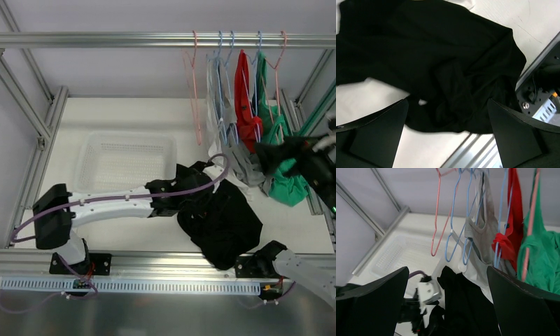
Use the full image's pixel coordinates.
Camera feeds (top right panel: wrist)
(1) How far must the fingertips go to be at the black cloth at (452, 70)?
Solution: About 11.0 cm.
